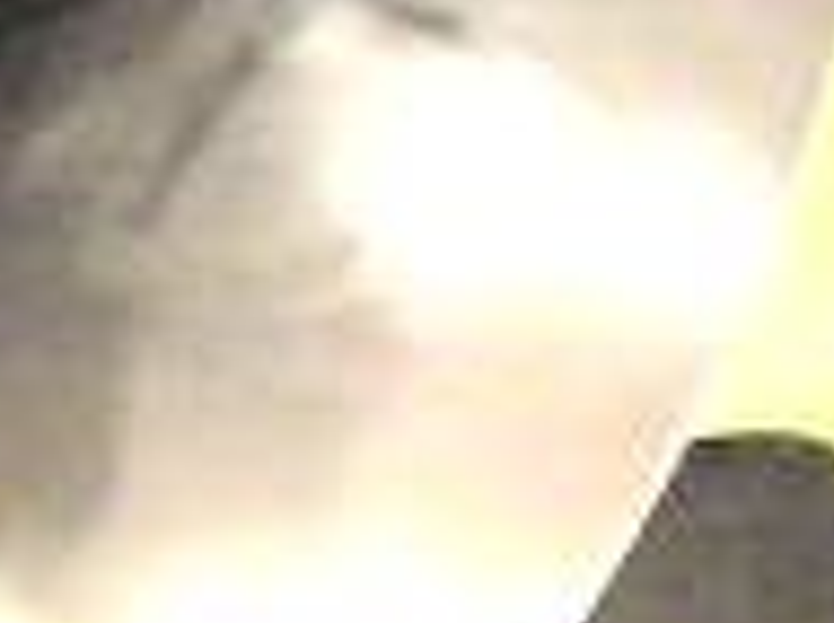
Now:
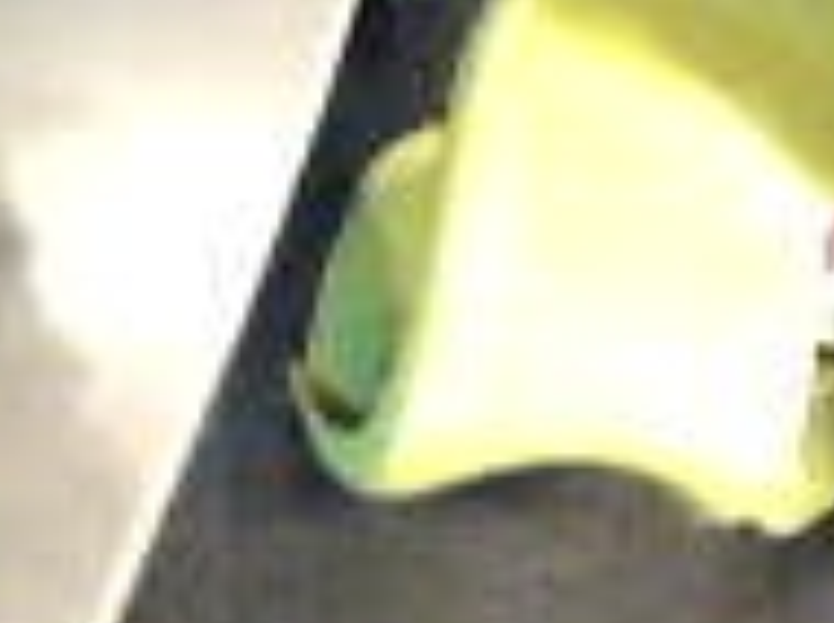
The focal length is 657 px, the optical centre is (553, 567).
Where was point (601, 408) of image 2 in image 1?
[830, 385]
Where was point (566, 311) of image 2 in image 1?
[816, 284]
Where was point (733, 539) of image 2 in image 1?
out of view
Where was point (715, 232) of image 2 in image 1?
out of view
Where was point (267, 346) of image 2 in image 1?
hidden
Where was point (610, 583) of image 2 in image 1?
[765, 535]
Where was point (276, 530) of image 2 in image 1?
hidden
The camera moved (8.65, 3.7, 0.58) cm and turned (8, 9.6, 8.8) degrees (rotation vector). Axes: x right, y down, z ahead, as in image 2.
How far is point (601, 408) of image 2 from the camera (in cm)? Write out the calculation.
Same point in image 1: (830, 385)
Lens distortion: too large to triangulate
Estimated depth ≈ 60.4 cm
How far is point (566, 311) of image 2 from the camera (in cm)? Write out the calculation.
Same point in image 1: (816, 284)
Lens distortion: too large to triangulate
Estimated depth ≈ 55.2 cm
